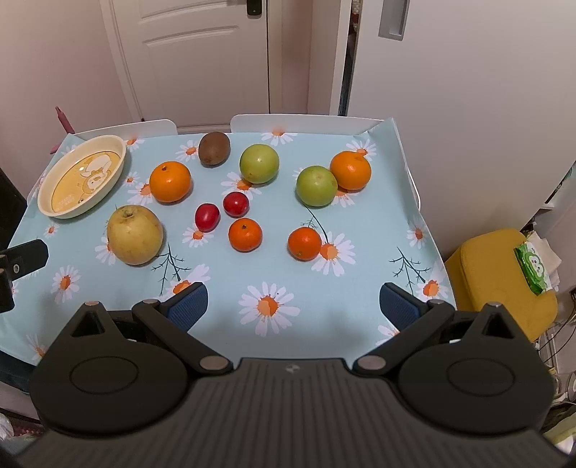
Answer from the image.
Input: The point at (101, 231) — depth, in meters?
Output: It's 0.33 meters away.
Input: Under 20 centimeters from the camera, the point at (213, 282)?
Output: nope
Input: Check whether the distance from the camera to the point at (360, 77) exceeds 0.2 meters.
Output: yep
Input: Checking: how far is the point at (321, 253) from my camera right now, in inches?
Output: That's 13 inches.
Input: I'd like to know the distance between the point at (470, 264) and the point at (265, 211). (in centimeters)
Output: ~68 centimeters
